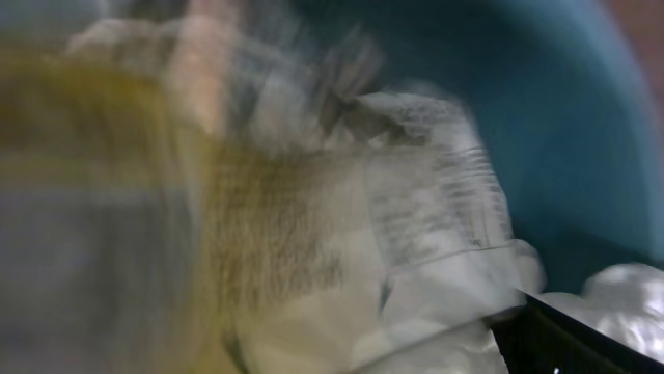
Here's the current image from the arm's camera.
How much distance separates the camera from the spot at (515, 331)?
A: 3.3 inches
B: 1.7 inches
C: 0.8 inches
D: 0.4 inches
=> A
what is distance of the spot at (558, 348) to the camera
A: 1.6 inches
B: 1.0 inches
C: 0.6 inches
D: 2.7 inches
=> D
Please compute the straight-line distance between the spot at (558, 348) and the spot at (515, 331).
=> 0.6 inches
